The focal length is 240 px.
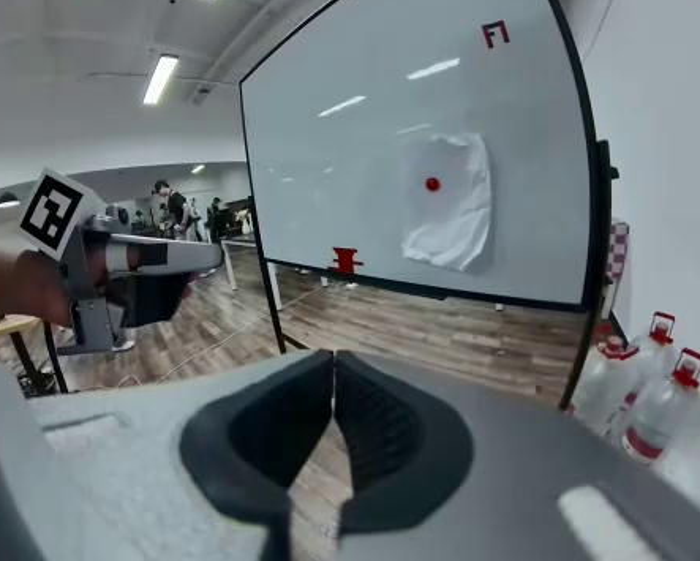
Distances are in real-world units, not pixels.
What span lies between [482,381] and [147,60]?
5.29 meters

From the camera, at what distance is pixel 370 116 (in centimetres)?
53.6

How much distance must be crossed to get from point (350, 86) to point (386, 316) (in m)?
1.93

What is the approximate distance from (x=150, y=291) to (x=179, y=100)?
5.09m

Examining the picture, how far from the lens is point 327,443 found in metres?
1.10

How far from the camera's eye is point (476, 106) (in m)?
0.38

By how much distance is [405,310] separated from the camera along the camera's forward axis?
2295 mm

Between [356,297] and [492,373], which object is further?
[356,297]

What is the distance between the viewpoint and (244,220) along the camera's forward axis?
3.20 m

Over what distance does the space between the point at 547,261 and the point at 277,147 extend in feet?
3.09

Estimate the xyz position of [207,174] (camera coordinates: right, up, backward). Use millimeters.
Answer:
(-3053, 2168, -4238)

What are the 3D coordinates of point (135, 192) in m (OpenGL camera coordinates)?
(-4.057, 1.488, -3.288)

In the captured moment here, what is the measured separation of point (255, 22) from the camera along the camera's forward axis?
180.6 cm

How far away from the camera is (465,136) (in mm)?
420

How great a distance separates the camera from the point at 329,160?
67.9cm

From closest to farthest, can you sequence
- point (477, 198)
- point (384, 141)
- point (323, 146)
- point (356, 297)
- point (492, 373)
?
point (477, 198), point (384, 141), point (323, 146), point (492, 373), point (356, 297)

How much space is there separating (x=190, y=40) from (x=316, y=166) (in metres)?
3.69

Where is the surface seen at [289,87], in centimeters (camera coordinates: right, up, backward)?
(-21.3, 68.6, -66.5)

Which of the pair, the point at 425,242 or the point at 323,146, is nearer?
the point at 425,242

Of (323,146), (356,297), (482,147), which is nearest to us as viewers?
(482,147)

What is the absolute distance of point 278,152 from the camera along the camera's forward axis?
0.82 metres

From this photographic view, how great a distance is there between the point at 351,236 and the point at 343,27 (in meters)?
0.65

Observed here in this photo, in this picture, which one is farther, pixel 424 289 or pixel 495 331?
pixel 495 331
